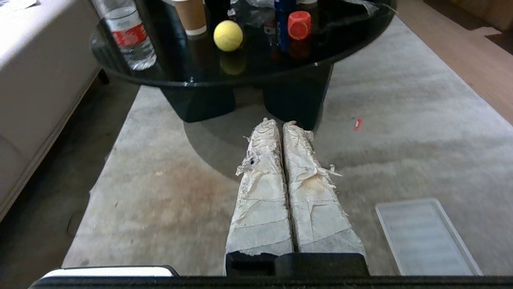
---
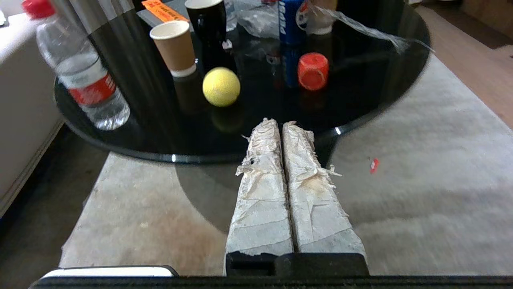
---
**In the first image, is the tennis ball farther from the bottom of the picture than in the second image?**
yes

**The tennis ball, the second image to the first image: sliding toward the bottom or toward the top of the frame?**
toward the top

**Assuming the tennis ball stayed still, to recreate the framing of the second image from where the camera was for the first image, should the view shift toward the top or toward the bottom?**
toward the top

